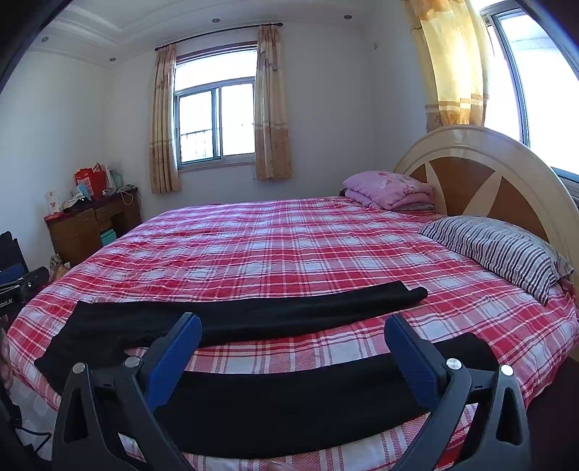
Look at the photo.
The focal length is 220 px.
Which would the camera see as farther away: the surface at 171,175 or the surface at 170,288? Format: JSON

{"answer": "surface at 171,175"}

I want to know how far the surface at 289,178 is from the camera. (Unit: m) Format: JSON

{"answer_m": 2.32}

In this picture, how far from the camera is the surface at 422,93 (m)? Format: JSON

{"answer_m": 1.10}

Which lies at a shorter distance from the camera: the surface at 317,406 or the surface at 247,97? Format: JSON

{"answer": "surface at 317,406"}

how about the surface at 139,166, is it farther than 1 metre from the camera
Format: JSON

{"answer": true}

Could you work out the distance between the surface at 289,178 and the surface at 170,288 (m)? Format: JSON

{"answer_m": 2.02}

